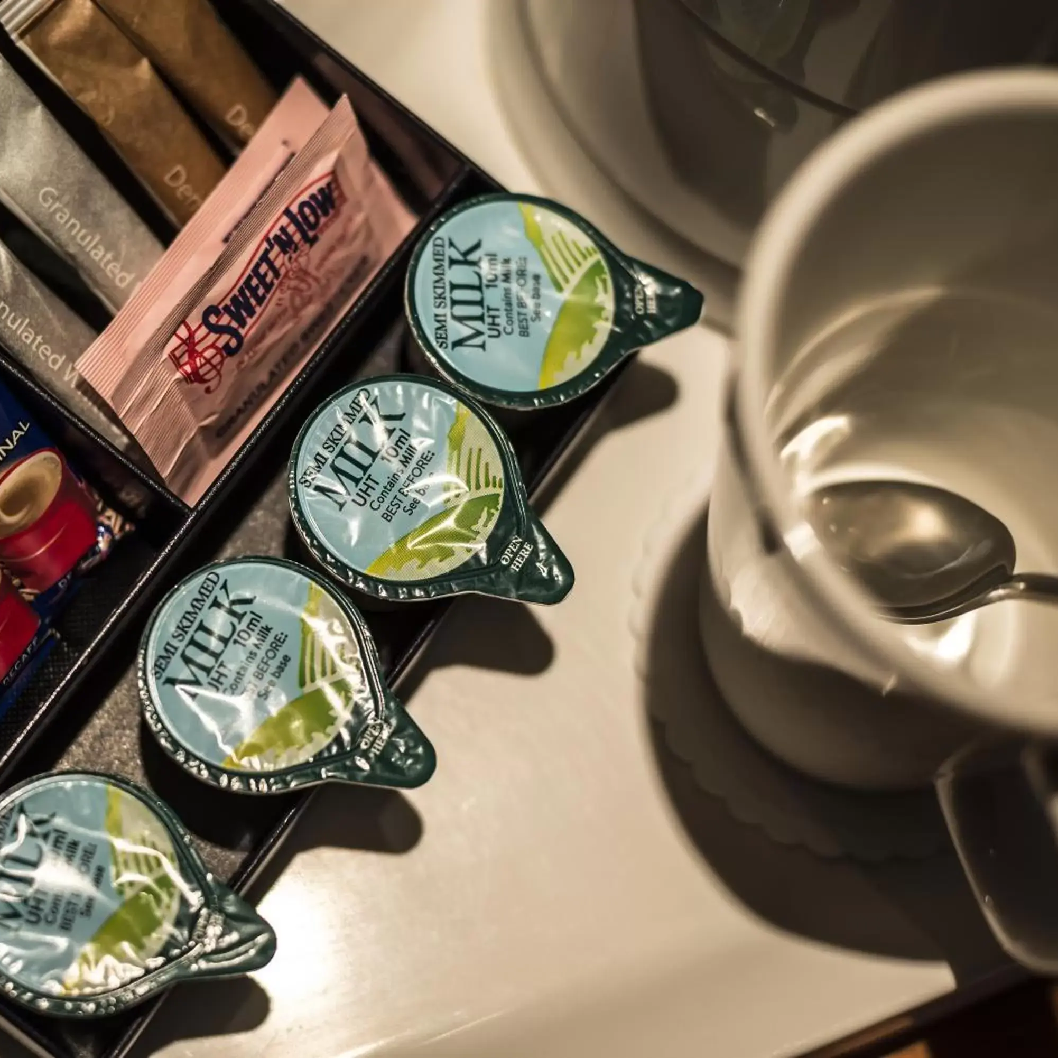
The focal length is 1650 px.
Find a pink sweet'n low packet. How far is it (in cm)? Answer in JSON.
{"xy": [249, 289], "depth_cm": 28.9}
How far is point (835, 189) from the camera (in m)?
0.20
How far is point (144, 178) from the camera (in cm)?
30.1
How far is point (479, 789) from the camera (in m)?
0.28
